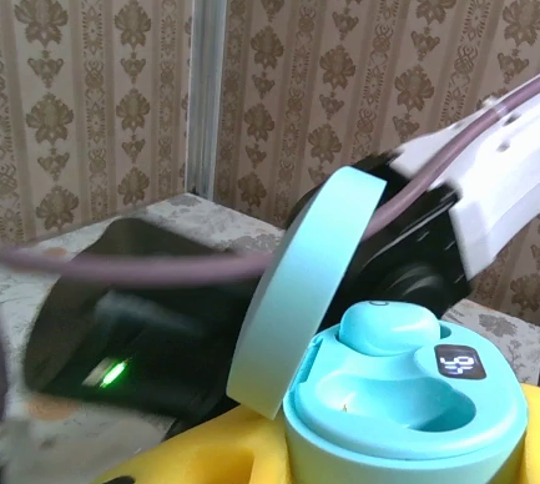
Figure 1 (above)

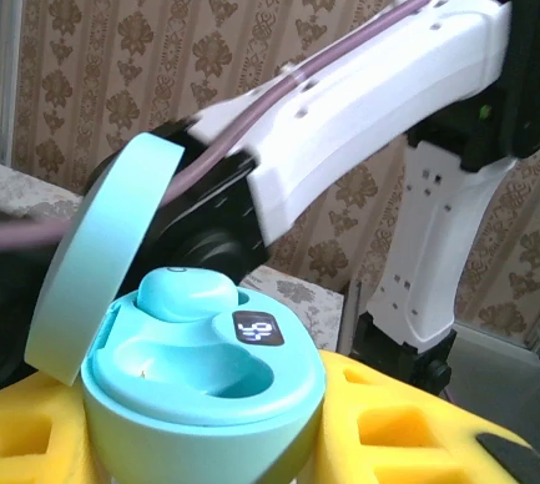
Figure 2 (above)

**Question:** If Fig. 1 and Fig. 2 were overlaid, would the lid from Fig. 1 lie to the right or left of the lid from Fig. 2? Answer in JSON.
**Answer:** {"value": "right"}

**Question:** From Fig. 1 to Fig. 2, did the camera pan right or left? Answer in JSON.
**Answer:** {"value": "right"}

